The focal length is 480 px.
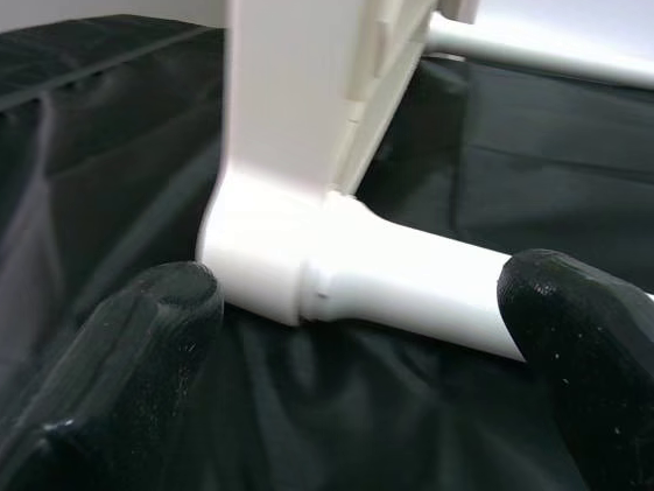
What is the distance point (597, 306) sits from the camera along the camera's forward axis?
0.073m

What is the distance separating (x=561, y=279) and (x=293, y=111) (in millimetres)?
94

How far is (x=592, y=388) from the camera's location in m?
0.071

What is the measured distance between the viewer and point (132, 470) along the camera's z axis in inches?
2.53

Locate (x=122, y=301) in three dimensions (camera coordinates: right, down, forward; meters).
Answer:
(-0.032, 0.009, 0.074)

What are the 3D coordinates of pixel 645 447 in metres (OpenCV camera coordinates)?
(0.041, 0.026, 0.062)

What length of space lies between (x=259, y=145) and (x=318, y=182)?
22 mm

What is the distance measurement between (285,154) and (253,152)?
0.033ft

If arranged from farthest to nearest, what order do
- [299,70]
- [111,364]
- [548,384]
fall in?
[299,70] > [548,384] > [111,364]

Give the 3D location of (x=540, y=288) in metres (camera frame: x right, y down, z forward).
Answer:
(0.039, 0.008, 0.087)

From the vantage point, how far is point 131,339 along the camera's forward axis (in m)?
0.066

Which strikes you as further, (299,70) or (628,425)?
(299,70)

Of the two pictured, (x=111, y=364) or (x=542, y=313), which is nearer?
(x=111, y=364)

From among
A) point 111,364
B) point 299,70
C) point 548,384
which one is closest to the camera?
point 111,364

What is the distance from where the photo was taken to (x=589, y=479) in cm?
7.2

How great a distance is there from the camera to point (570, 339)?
0.077 meters

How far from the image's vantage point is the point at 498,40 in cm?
60.1

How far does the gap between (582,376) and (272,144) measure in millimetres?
109

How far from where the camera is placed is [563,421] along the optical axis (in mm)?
79

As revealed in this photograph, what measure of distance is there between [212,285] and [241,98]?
2.99 inches

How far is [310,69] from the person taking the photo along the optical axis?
141 millimetres

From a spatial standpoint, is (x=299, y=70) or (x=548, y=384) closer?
(x=548, y=384)
